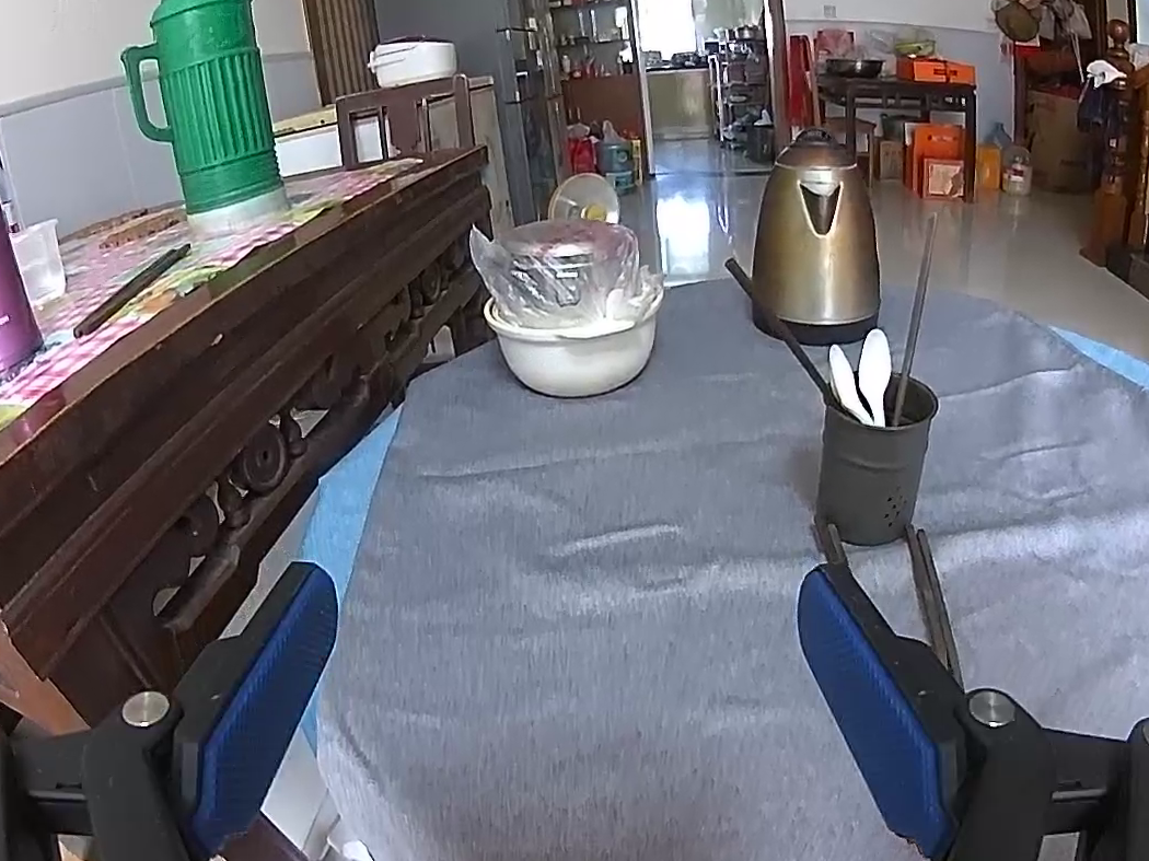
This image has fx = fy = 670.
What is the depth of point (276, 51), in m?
2.000
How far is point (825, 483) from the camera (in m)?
0.435
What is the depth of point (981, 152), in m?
3.589
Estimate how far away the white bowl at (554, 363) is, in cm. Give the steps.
Actual size ~ 14.8 cm
Edges: (502, 349), (654, 343)
Apparent size = sqrt((654 - 502)**2 + (349 - 343)**2) = 152 px
Depth = focal length * actual size / apparent size = 670 * 14.8 / 152 = 65.2 cm
